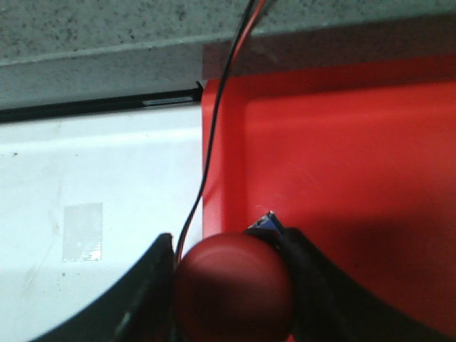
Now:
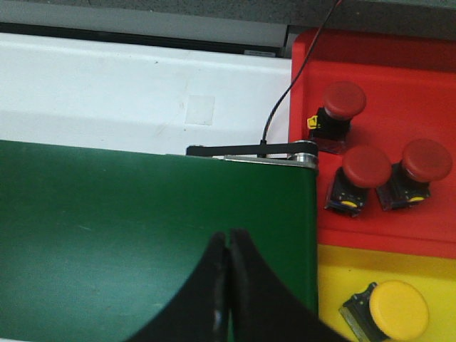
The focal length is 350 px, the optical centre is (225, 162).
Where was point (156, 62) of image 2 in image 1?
[14, 154]
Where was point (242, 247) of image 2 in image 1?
on the gripper
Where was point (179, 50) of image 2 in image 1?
[45, 125]
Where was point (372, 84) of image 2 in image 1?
[358, 131]
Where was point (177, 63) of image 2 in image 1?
[45, 150]
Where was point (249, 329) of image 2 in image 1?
on the gripper
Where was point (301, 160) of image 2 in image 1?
out of view
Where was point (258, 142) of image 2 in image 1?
hidden
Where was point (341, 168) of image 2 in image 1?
out of view
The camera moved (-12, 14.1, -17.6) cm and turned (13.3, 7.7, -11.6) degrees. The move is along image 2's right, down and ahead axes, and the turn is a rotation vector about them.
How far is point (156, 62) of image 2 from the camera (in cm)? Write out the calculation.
Same point in image 1: (14, 154)
Lens distortion: small
Without the rotation = (14, 154) rotated by (-13.3, -7.7, 11.6) degrees = (-60, 187)
Shift in x = -60 - 156 = -216 px
Pixels from centre = -60 - 225 = -285 px
Depth = (focal length * move right - pixels from centre * move ahead) / shift = (350 * (-12) - (-285) * (-17.6)) / (-216) = (-4200 - 5016) / (-216) = -9216 / (-216) = 42.7 cm
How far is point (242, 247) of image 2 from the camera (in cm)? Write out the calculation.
Same point in image 1: it moves with the camera, so can't triangulate
Depth ~ 9.8 cm
